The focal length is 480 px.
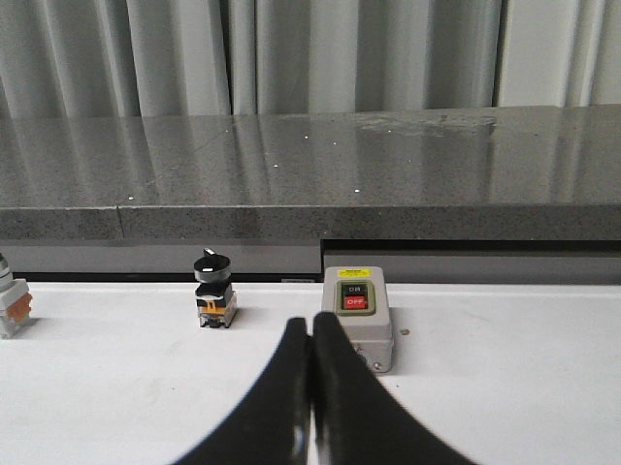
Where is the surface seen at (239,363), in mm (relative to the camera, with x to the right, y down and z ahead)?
(-60, 125, 420)

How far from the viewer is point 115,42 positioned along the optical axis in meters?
1.073

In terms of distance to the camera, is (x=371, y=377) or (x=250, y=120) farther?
(x=250, y=120)

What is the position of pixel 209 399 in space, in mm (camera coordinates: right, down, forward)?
(-78, 141, 380)

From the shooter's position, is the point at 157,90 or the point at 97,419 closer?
the point at 97,419

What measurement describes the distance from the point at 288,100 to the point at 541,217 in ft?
2.473

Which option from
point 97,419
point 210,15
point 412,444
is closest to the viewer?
point 412,444

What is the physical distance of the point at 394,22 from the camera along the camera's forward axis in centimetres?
105.8

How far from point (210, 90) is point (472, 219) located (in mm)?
769

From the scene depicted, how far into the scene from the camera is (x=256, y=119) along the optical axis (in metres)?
1.034

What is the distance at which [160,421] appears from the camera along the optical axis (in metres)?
0.361

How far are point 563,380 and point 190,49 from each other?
3.164 feet

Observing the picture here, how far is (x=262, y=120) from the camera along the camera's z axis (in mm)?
1019

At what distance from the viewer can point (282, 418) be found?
7.1 centimetres

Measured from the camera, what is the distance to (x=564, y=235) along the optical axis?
1.587 ft

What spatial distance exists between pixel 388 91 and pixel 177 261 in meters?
0.742

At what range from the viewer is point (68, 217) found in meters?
0.534

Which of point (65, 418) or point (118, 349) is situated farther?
point (118, 349)

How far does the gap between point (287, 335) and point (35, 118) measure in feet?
4.148

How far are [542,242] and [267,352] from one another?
309 mm

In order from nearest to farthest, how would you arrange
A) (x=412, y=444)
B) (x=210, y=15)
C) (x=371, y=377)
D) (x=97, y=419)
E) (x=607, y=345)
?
(x=412, y=444)
(x=371, y=377)
(x=97, y=419)
(x=607, y=345)
(x=210, y=15)

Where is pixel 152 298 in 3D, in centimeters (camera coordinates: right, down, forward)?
(-17.0, 8.6, 52.8)

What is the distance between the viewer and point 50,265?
57.7 cm
